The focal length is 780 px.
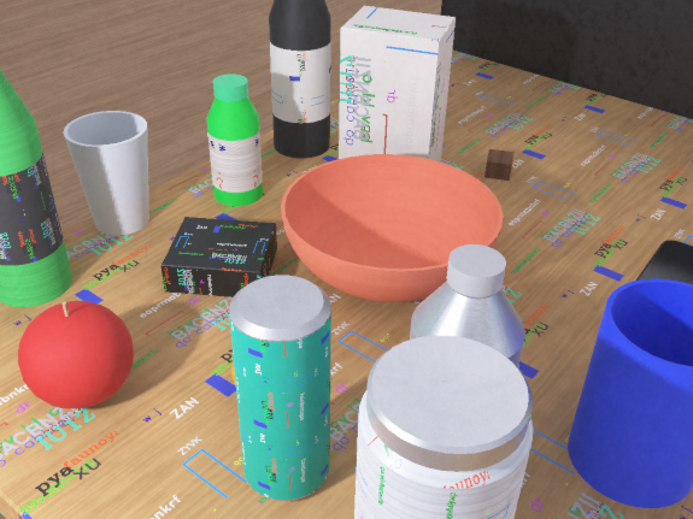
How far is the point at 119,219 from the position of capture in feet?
2.220

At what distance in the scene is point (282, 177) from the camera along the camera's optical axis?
777mm

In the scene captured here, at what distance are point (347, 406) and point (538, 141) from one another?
17.82 inches

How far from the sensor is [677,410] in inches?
16.26

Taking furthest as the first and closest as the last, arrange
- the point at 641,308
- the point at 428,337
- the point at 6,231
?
1. the point at 6,231
2. the point at 641,308
3. the point at 428,337

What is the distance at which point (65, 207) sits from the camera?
2.173 meters

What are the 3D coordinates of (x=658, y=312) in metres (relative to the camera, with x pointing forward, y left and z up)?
(0.470, -0.190, -0.032)

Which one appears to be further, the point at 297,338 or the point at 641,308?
the point at 641,308

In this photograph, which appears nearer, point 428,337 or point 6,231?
point 428,337

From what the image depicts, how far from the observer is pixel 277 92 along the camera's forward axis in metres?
0.778

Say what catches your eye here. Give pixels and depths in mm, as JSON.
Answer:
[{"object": "block", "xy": [499, 164], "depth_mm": 773}, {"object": "box", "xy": [218, 255], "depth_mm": 617}, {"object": "jar", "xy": [439, 460], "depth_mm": 315}, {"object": "bowl", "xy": [387, 223], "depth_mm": 692}]

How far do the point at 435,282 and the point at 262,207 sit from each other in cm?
23.1

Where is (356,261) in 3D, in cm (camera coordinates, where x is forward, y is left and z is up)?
(65.5, -0.8, -0.2)

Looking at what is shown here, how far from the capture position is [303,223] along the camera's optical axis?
652 millimetres

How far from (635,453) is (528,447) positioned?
0.444 feet

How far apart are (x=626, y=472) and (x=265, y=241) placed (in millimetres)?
326

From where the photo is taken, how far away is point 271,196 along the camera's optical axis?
29.38 inches

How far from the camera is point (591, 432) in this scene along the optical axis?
18.10 inches
